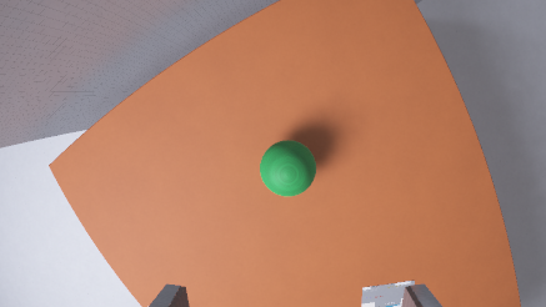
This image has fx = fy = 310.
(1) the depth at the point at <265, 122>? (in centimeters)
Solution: 39.4 cm.
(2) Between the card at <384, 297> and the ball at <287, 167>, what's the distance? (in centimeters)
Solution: 27.7 cm.
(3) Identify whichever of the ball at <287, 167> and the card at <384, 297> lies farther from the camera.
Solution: The card.
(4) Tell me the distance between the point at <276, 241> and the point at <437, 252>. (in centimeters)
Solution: 24.8 cm.
